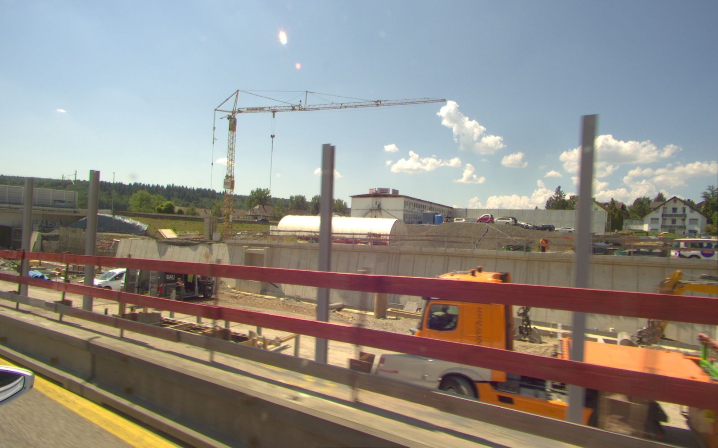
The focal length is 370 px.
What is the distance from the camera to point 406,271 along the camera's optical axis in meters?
30.5

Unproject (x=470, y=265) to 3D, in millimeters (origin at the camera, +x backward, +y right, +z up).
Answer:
(-28072, 8470, -2560)

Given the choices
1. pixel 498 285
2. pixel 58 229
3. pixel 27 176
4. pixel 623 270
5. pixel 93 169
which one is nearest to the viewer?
pixel 498 285

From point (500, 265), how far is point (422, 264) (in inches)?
237

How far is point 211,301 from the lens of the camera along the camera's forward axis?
25980 millimetres

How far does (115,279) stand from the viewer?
28.2 metres

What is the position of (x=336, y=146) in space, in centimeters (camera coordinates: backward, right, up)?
(-851, -54, 187)

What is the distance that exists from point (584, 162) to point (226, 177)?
62401 mm

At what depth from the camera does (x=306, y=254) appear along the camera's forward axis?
34916 mm

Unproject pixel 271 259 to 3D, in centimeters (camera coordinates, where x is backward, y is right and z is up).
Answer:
(-3664, -879, -274)

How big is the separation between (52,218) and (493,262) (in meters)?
82.8

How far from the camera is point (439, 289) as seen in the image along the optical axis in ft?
34.3

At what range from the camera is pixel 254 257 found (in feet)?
126

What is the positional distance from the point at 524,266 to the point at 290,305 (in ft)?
58.4

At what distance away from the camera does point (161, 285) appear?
77.5ft

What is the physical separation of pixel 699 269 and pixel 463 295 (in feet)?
68.1

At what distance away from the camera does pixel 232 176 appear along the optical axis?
6206 cm

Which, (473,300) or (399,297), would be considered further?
(399,297)

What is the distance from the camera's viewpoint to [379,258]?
31796 mm

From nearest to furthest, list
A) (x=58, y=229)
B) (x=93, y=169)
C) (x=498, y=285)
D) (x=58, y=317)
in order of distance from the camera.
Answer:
(x=58, y=317) → (x=498, y=285) → (x=93, y=169) → (x=58, y=229)

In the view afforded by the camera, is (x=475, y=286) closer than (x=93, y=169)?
Yes

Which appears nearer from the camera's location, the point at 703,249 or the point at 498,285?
the point at 498,285

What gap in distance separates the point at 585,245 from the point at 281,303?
85.9 feet
